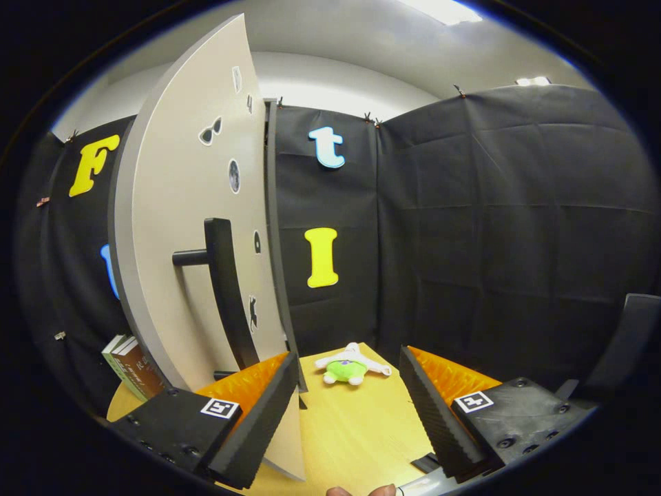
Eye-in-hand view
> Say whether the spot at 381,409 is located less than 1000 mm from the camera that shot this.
yes
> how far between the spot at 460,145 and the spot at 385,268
about 670 mm
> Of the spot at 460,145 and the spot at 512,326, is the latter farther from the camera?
no
